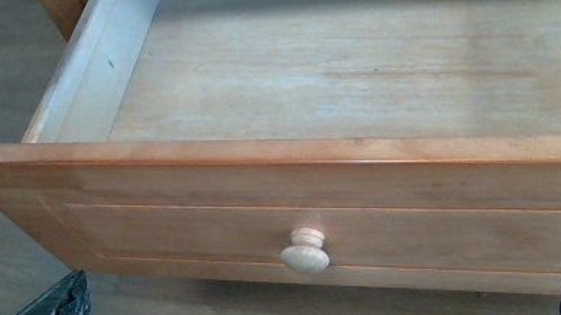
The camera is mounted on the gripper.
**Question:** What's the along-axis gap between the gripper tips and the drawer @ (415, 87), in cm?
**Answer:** 29.8 cm

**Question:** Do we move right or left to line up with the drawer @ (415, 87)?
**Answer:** right

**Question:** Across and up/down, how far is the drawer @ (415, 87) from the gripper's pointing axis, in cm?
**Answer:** 9.5 cm right; 9.1 cm down

